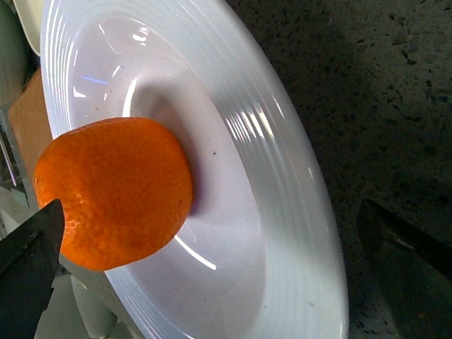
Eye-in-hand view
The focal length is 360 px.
What advance is still needed to bring the fingertips level with the orange at column 118, row 175?
Something like 3.6 centimetres.

From the wrist camera view, is the orange at column 118, row 175 on the gripper's left side?
yes

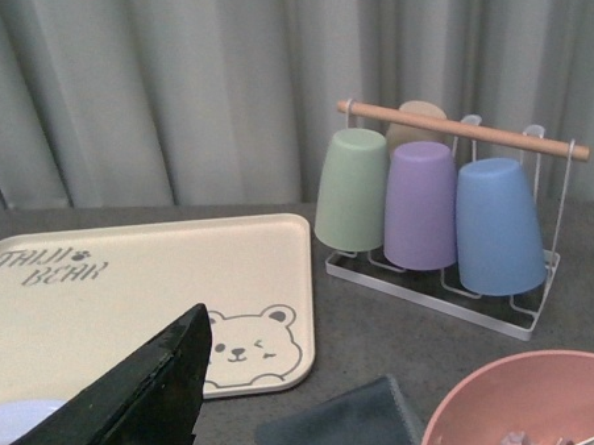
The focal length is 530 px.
What advance is still needed to bring the fingertips level with the pink bowl at column 551, row 394?
Something like 16.3 centimetres.

From the wrist camera view, is the pink bowl at column 551, row 394 on the gripper's left side?
no

